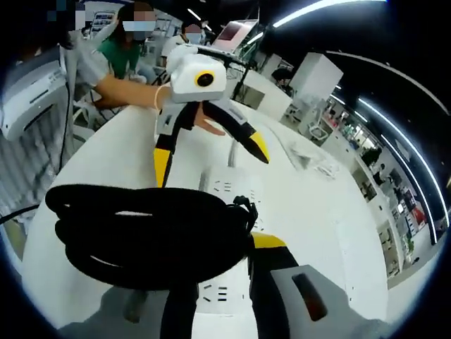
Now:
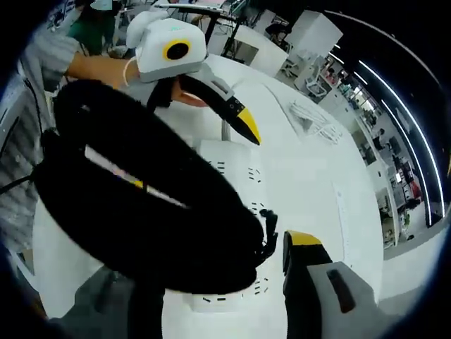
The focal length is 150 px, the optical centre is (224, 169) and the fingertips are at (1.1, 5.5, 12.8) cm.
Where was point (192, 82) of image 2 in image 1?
[213, 109]
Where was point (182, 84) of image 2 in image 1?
[205, 110]
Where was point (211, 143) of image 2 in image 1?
[220, 167]
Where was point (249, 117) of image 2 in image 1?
[259, 139]
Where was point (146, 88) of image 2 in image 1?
[176, 108]
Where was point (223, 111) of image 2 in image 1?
[237, 133]
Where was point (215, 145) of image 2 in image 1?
[223, 169]
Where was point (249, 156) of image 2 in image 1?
[253, 181]
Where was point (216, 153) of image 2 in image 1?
[224, 175]
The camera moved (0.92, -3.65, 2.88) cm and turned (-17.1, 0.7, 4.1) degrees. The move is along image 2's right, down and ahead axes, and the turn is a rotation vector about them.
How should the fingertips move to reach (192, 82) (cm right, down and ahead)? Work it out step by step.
In image 1: (213, 109)
Lens distortion: too large to triangulate
Estimated depth ≈ 15.4 cm
Right of the camera ≈ -3.7 cm
Down from the camera ≈ -10.3 cm
From the fingertips = (right, down, depth) - fingertips = (-3.7, -10.3, 15.4) - (1.1, 5.5, 12.8) = (-4.8, -15.8, 2.6) cm
Between the fingers? no
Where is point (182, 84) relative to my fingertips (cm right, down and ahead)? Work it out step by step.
In image 1: (205, 110)
Lens distortion: too large to triangulate
Estimated depth ≈ 15.9 cm
Right of the camera ≈ -5.1 cm
Down from the camera ≈ -10.5 cm
From the fingertips = (right, down, depth) - fingertips = (-5.1, -10.5, 15.9) - (1.1, 5.5, 12.8) = (-6.2, -16.0, 3.1) cm
Between the fingers? no
